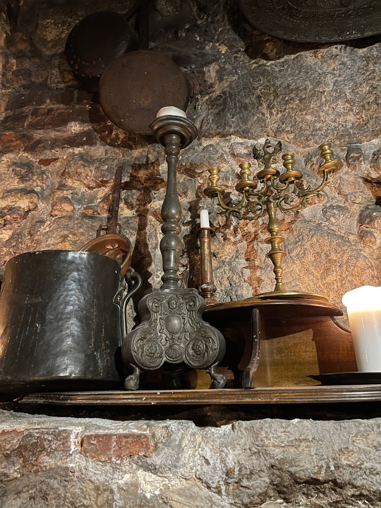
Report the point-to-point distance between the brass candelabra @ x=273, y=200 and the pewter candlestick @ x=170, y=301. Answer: Approx. 0.42 m
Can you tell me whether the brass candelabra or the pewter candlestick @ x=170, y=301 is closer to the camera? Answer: The pewter candlestick
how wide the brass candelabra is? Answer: Approx. 0.27 m
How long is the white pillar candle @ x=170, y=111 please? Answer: Approx. 0.06 m
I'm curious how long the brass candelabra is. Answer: Approx. 0.39 m
